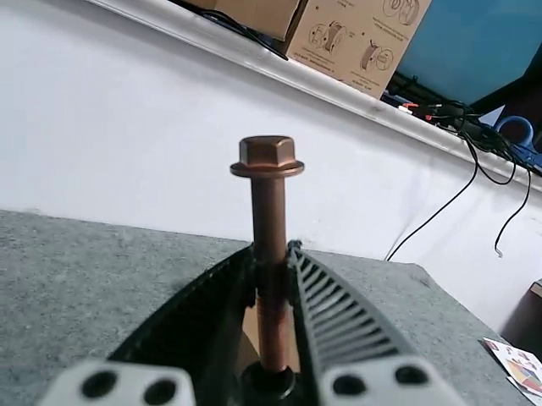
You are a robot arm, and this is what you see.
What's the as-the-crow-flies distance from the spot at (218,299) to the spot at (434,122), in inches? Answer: 23.4
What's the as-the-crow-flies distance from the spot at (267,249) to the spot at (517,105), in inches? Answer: 41.8
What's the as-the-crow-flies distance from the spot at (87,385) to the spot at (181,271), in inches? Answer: 15.4
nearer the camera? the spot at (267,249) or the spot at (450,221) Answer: spot at (267,249)
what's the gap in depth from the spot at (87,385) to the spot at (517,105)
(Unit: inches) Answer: 34.6
